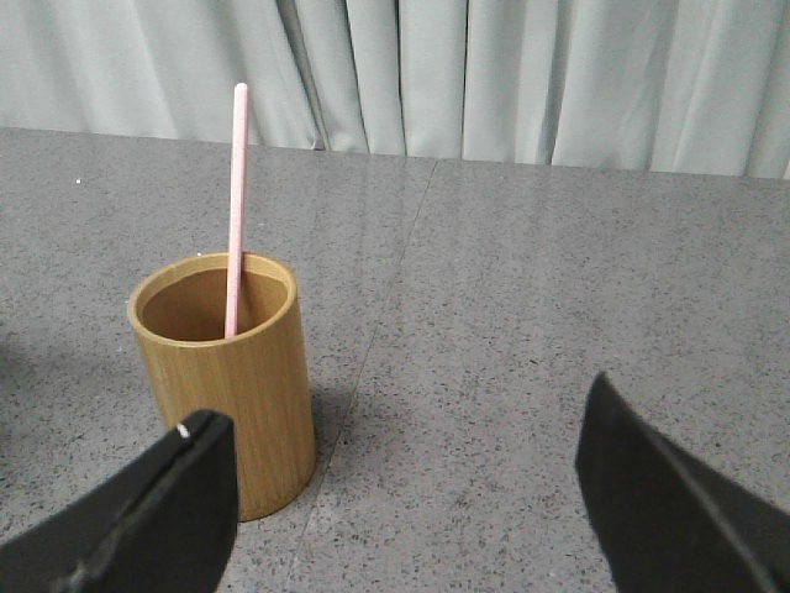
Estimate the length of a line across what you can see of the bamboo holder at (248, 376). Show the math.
True size ~ 14.9 cm
Edge pixels: (197, 256), (281, 506)
Apparent size = sqrt((281 - 197)**2 + (506 - 256)**2) = 264 px
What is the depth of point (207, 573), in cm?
10.2
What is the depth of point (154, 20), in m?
0.736
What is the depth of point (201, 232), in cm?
61.5
